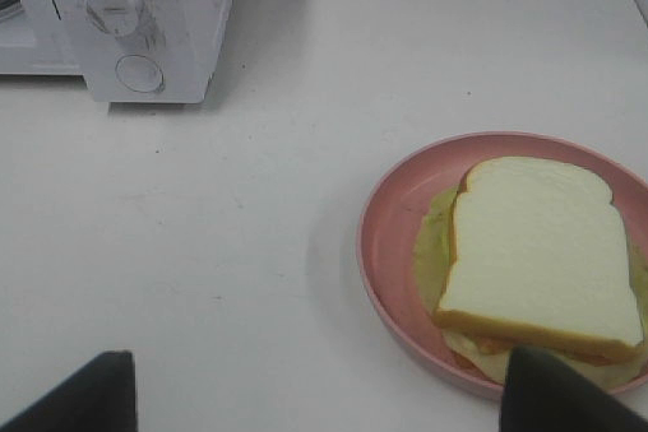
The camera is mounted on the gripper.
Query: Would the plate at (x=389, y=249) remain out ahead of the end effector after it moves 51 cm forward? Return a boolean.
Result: false
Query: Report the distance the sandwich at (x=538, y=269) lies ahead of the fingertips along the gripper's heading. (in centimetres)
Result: 23 cm
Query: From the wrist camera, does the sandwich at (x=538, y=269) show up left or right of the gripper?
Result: right
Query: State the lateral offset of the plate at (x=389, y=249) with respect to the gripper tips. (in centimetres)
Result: 5 cm right
